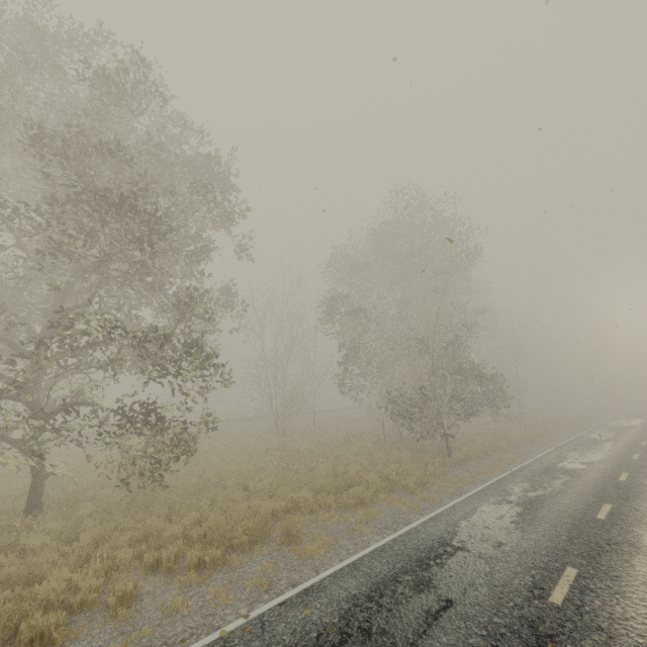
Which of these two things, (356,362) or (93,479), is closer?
(93,479)

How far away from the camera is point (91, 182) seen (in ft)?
25.1

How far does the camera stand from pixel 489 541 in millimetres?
7797

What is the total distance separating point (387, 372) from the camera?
71.5ft

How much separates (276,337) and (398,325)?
1075 centimetres

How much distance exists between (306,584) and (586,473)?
43.1ft

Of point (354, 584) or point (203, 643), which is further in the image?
point (354, 584)

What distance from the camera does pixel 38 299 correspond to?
37.7ft

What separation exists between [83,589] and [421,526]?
25.5 ft

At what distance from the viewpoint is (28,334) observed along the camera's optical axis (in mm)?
11250

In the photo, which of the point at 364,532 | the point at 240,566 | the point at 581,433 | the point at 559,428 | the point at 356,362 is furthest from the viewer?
the point at 559,428

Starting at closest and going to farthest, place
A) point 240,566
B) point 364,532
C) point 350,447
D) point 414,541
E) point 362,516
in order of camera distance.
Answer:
point 240,566, point 414,541, point 364,532, point 362,516, point 350,447

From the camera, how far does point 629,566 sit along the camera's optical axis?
6.58 metres

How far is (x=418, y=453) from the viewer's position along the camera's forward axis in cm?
1822

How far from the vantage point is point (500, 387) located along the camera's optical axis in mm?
21641

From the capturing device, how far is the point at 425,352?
1869 cm

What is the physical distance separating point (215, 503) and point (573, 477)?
13701mm

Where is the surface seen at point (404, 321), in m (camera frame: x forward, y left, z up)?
(21.55, -5.42, 0.10)

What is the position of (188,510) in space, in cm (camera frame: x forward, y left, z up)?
(1073, 447, -618)

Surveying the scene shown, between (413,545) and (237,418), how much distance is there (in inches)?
1257

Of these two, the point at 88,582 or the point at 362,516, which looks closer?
the point at 88,582

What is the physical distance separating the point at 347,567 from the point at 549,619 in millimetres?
3624
